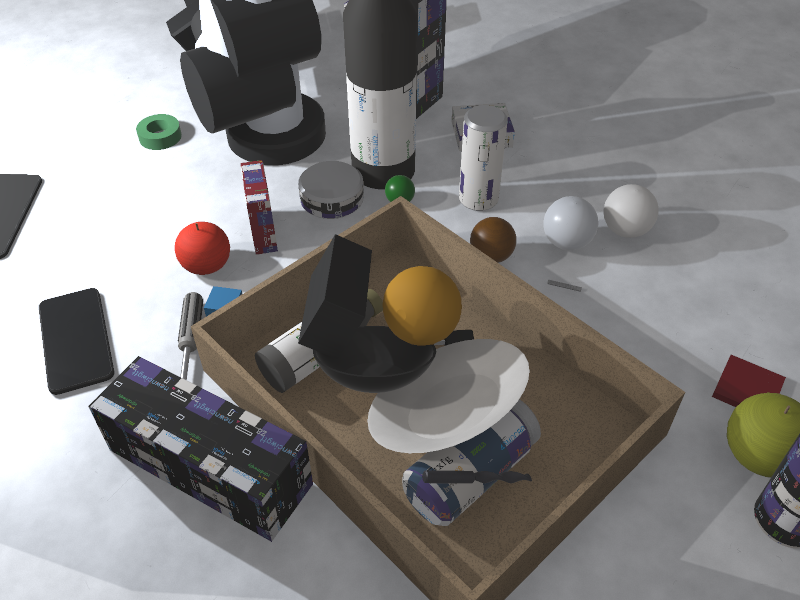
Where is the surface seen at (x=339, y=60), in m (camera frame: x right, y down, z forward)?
(-0.098, -0.388, 1.331)

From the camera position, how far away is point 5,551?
2.511 ft

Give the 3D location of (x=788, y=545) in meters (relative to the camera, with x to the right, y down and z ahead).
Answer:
(0.358, 0.226, 0.757)

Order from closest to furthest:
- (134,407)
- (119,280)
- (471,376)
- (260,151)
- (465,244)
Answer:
(134,407) < (471,376) < (465,244) < (119,280) < (260,151)

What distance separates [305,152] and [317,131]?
34mm

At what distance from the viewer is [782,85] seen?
4.196ft

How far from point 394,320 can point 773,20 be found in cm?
100.8

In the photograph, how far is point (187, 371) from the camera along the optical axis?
2.926 ft

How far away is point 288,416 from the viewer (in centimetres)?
77.6

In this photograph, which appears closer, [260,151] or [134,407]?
[134,407]

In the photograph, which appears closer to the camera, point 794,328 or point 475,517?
point 475,517

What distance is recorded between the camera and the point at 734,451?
31.54 inches

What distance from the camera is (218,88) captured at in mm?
1033

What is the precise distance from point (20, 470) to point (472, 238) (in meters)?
0.56

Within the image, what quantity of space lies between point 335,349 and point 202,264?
9.49 inches

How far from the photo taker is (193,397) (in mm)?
786

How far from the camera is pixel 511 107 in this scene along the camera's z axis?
1.24 metres
